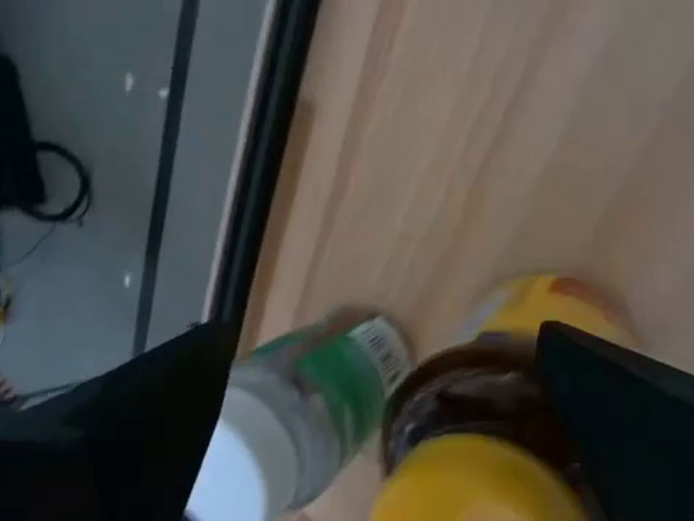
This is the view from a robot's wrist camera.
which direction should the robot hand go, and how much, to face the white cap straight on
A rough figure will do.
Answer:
Left 4 cm, down 6 cm
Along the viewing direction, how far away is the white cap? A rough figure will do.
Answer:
Around 15 cm
